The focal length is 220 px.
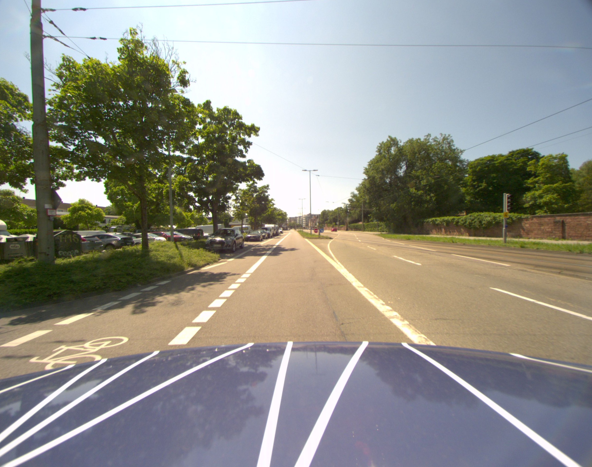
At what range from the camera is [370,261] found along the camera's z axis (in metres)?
10.2

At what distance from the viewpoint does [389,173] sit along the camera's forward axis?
3976 centimetres

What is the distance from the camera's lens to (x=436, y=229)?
32.5m

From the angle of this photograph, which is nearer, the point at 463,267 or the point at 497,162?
the point at 463,267

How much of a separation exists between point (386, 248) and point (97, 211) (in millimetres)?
41403

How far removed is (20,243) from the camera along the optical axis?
12090mm

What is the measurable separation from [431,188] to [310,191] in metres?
19.6

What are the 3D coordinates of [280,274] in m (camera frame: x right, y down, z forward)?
(-0.57, 1.48, 8.01)

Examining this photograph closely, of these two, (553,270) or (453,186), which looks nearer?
(553,270)

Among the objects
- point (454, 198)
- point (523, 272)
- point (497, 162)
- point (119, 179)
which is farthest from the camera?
point (497, 162)

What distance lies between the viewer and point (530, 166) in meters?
56.4

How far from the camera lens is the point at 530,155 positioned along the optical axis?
65899 millimetres

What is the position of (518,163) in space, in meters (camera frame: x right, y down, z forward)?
(63.61, -20.08, 65.25)

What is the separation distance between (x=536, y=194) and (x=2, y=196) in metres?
92.4

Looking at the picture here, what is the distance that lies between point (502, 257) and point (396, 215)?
28777 mm

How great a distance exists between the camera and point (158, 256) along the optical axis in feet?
31.9

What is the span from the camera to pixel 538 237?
62.6 ft

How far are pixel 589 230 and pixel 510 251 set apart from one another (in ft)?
27.6

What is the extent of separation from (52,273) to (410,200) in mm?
40200

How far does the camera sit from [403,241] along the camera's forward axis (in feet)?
71.1

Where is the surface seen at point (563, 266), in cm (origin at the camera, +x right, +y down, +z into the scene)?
(980, 120, 847)

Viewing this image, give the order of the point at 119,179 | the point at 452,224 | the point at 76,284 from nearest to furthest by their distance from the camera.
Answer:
the point at 76,284 < the point at 119,179 < the point at 452,224
